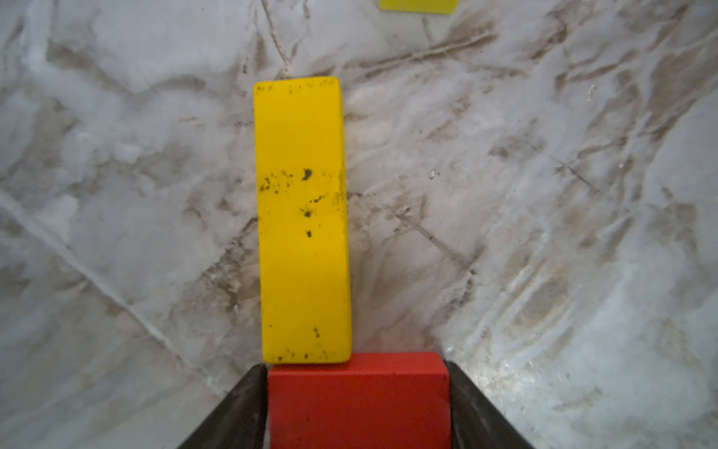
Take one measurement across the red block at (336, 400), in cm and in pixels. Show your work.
Physical span: about 5.7 cm
Edges: (268, 400), (449, 400)
Apparent span = 449 - 268 = 181 px
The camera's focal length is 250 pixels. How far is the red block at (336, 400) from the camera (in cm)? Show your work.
Distance from the camera = focal length * physical span / apparent span = 250 * 5.7 / 181 = 7.9 cm
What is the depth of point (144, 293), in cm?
10.1
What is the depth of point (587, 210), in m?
0.094
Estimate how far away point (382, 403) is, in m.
0.078
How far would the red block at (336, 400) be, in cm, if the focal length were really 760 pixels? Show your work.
Distance from the camera = focal length * physical span / apparent span = 760 * 5.7 / 181 = 23.9 cm
